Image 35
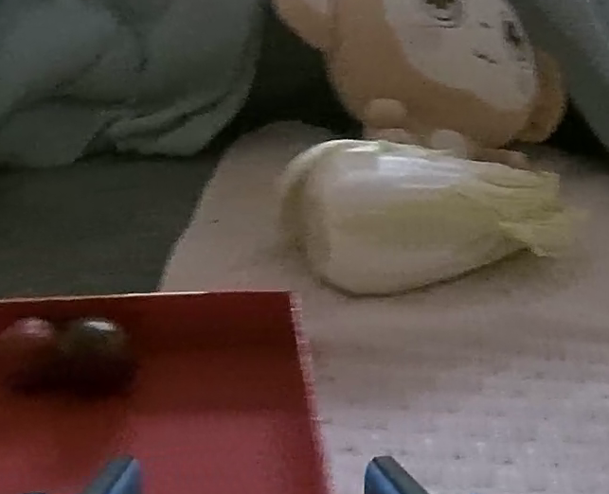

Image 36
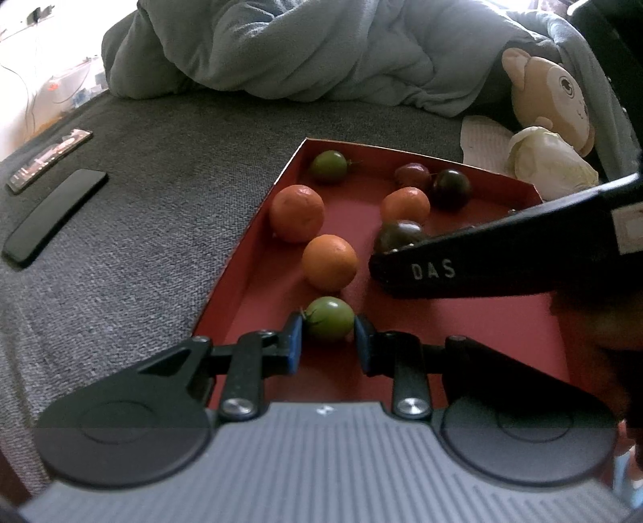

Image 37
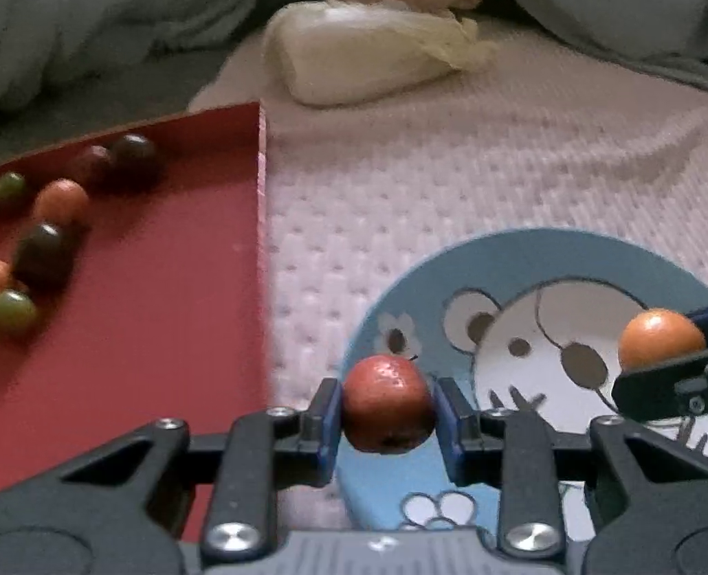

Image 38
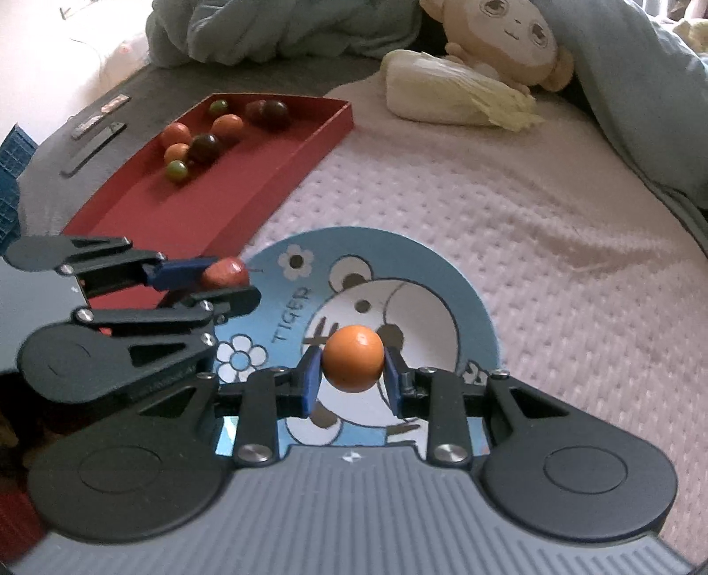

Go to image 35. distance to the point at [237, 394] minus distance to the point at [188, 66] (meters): -0.195
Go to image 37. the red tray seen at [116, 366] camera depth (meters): 0.228
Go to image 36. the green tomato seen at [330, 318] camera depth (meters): 0.148
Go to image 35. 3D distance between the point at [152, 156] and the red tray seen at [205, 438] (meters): 0.289
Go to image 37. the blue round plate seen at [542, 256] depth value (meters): 0.245
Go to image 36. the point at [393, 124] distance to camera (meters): 0.379
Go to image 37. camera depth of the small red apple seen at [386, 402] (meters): 0.140
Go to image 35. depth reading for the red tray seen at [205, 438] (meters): 0.297
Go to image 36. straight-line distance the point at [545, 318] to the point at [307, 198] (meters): 0.202
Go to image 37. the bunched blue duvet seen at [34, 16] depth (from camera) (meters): 0.366
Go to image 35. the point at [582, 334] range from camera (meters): 0.375
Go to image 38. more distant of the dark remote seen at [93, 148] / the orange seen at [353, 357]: dark remote
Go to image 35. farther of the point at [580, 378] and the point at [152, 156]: point at [152, 156]
